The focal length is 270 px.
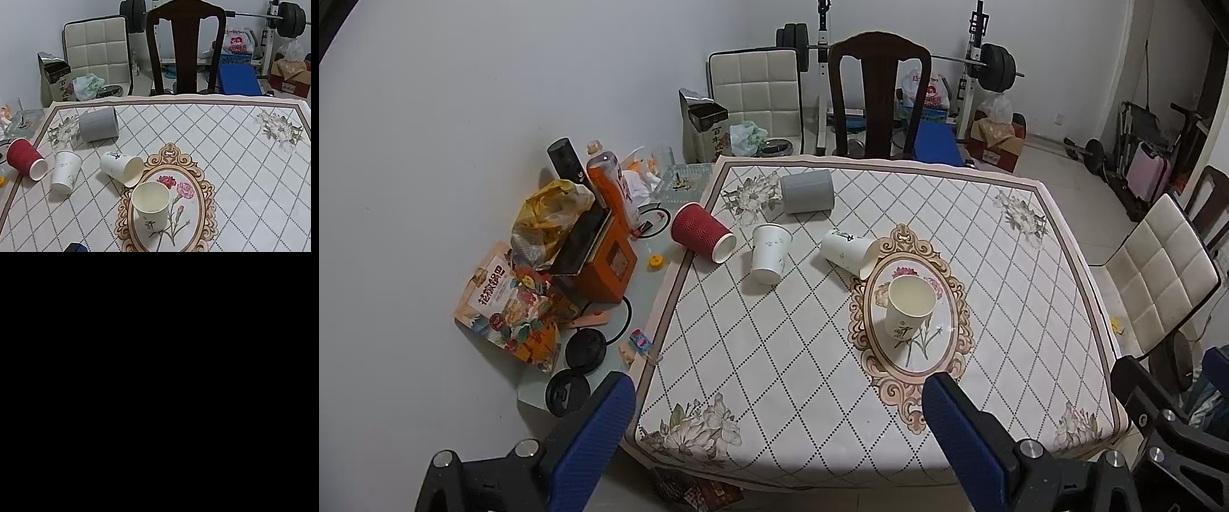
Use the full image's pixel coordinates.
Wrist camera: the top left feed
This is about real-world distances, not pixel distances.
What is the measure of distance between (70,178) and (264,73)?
217.6cm

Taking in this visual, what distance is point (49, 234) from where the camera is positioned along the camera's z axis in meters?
0.524

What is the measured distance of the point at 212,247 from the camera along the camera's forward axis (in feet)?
1.534

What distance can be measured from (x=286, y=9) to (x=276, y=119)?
62.76 inches

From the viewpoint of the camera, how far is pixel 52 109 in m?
0.908

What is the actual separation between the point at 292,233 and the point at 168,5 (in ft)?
3.952

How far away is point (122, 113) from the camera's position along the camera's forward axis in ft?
2.753

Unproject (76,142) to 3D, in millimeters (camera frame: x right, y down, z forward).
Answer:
(-230, 43, 753)

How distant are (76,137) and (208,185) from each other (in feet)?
1.371

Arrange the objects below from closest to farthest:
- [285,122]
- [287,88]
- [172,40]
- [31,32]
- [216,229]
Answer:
1. [216,229]
2. [285,122]
3. [31,32]
4. [287,88]
5. [172,40]

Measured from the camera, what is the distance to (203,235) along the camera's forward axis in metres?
0.490

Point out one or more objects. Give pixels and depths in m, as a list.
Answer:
- upright paper cup (151, 205): 0.473 m
- table (244, 222): 0.503 m
- grey cup (99, 124): 0.704 m
- white paper cup (120, 168): 0.575 m
- dark wooden chair (186, 45): 1.384 m
- red ribbed cup (26, 158): 0.629 m

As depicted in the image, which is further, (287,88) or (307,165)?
(287,88)

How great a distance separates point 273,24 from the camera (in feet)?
6.658

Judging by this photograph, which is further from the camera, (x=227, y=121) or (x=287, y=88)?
(x=287, y=88)

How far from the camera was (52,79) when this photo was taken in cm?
125.6

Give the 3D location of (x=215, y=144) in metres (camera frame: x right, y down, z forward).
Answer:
(0.159, 0.049, 0.693)

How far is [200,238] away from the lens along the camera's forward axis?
0.485m
